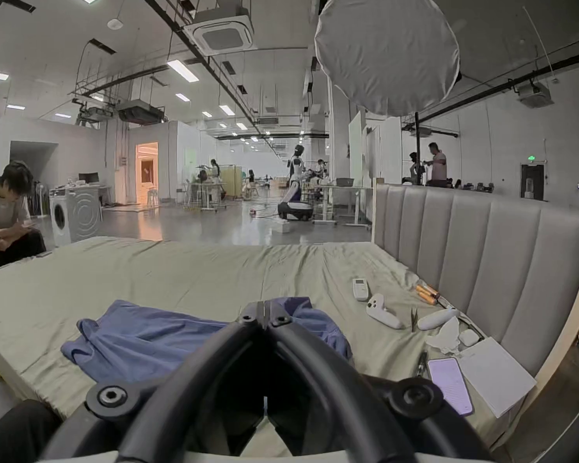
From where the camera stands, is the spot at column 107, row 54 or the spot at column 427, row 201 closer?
I'd say the spot at column 427, row 201.
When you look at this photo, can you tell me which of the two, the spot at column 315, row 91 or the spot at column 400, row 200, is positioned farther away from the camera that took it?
The spot at column 315, row 91, by depth.
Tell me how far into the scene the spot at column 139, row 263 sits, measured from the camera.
Depth: 0.85 metres.
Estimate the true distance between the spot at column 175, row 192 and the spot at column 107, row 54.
It comes to 5.26 metres.
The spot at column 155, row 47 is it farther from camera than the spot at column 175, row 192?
no
